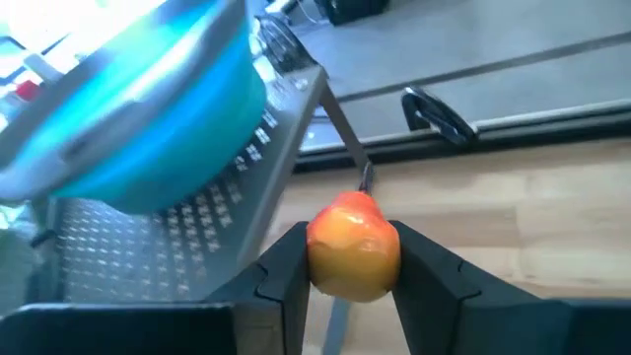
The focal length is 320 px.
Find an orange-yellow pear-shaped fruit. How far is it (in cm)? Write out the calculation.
Position in the image: (353, 248)
Edges: (308, 246), (399, 246)
Size in the image = 399 - 308 = 91 px
Real size ≈ 2.5 cm
Depth = focal length · real size / size in the image = 320 · 2.5 / 91 = 8.8 cm
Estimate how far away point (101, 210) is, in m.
0.234
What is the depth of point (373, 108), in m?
1.758
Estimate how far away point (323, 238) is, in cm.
8.5
